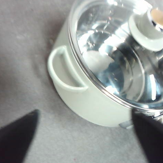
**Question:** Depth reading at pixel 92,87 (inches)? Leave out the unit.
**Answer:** 8.2

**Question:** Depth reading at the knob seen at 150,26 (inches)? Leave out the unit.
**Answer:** 8.3

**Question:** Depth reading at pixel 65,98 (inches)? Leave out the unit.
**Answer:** 11.0

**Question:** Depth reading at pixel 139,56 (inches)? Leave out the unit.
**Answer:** 14.2

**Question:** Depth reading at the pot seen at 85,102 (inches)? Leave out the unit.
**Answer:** 9.6

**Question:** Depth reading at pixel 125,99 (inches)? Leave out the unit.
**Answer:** 8.4

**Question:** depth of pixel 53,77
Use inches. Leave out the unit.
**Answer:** 8.1

